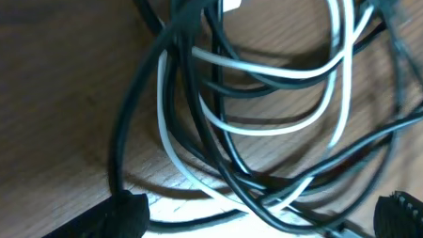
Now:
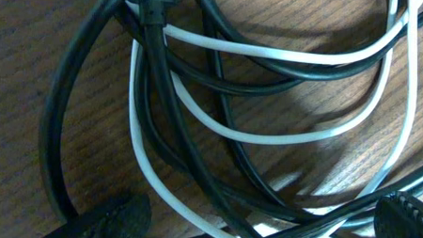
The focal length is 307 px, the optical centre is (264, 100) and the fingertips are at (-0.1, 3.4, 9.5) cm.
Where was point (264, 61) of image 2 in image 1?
[254, 74]
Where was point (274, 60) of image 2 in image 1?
[259, 74]
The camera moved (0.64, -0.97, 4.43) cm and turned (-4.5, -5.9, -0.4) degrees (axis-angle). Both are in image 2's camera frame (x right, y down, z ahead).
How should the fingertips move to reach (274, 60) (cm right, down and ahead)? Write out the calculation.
Match in image 1: (259, 74)
Lens distortion: small, but the shift is too small to rely on once the turn is undone
Depth by eye ≈ 9.7 cm
Right of the camera = (x − centre x) × depth ÷ focal length = (274 − 264) × 9.7 ÷ 307 = 0.3 cm
Down from the camera = (y − centre y) × depth ÷ focal length = (60 − 100) × 9.7 ÷ 307 = -1.3 cm
From the fingertips = (right, down, depth) − fingertips = (0.3, -1.3, 9.7) − (-0.1, 3.4, 9.5) = (0.4, -4.7, 0.2) cm
If I closed now, would that point be between the fingertips? no
